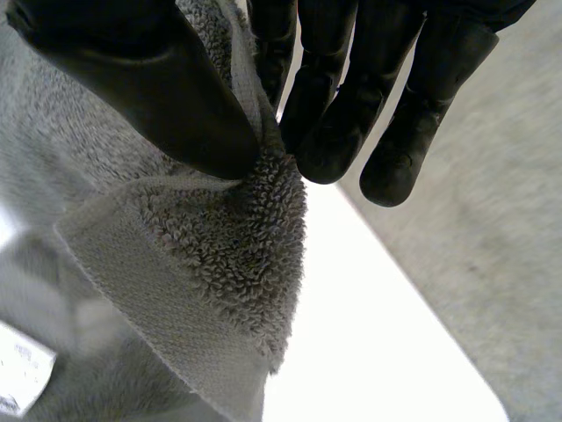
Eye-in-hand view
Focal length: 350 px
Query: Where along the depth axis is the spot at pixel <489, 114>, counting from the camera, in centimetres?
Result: 53.4
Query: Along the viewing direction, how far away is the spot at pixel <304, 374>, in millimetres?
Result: 416
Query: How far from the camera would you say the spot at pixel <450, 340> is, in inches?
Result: 24.2
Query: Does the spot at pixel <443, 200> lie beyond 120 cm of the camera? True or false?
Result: False.
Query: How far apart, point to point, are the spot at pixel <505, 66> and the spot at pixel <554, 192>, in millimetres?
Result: 199
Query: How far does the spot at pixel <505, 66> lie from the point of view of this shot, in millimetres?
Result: 511
